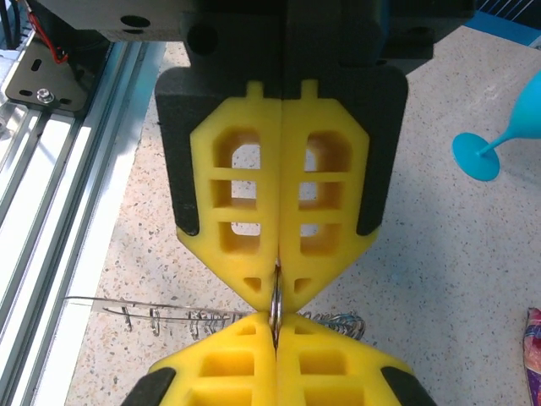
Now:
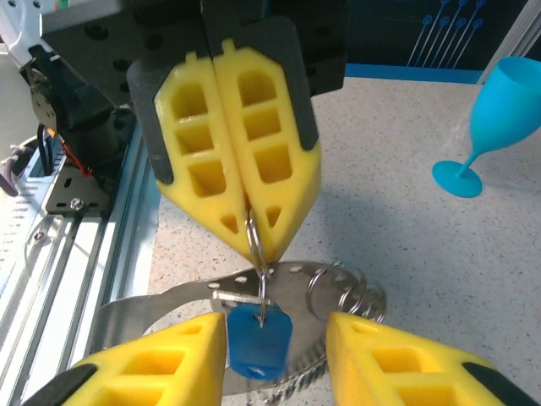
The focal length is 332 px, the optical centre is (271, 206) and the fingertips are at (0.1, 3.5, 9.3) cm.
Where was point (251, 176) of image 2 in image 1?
[290, 245]
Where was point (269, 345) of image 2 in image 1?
out of view
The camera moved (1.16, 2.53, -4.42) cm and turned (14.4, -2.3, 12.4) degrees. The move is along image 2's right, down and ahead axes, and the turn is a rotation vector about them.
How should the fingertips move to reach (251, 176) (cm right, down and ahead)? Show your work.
Same point in image 1: (290, 245)
Lens distortion: small
Without the rotation = (290, 245) rotated by (-14.4, 2.3, -12.4) degrees = (323, 327)
Shift in y = 327 - 176 = 151 px
Pixels from centre = 327 - 206 = 121 px
Depth = (focal length × move down - pixels from centre × move ahead) / shift = (332 × 2.53 - 121 × (-4.42)) / 151 = (839.96 - (-534.82)) / 151 = 1374.78 / 151 = 9.1 cm
Right of the camera = (x - centre x) × depth / focal length = (251 - 271) × 9.1 / 332 = -0.5 cm
Down from the camera = (y - centre y) × depth / focal length = (176 - 206) × 9.1 / 332 = -0.8 cm
Offset = (right, down, depth) - fingertips = (-0.5, -0.8, 9.1) - (0.1, 3.5, 9.3) = (-0.6, -4.3, -0.2) cm
Would the fingertips close on that exact spot? no
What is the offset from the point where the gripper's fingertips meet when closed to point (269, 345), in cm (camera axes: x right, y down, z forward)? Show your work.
Same point in image 1: out of view, so can't triangulate
Depth by eye ≈ 10.3 cm
Right of the camera = (x - centre x) × depth / focal length = (269 - 271) × 10.3 / 332 = -0.1 cm
Down from the camera = (y - centre y) × depth / focal length = (345 - 206) × 10.3 / 332 = 4.3 cm
Offset = (right, down, depth) - fingertips = (-0.1, 4.3, 10.3) - (0.1, 3.5, 9.3) = (-0.2, 0.8, 1.0) cm
Would the fingertips close on that exact spot? maybe
